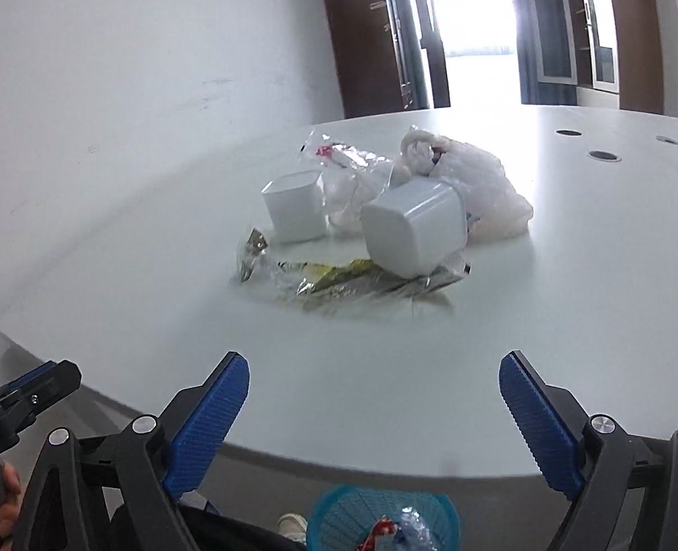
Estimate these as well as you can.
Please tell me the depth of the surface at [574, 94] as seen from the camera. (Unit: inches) Looks like 86.8 inches.
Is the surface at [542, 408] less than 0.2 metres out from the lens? yes
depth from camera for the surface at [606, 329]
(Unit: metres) 0.162 metres.
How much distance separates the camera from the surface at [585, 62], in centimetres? I'd say 182.3 centimetres.
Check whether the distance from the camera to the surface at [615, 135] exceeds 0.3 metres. yes
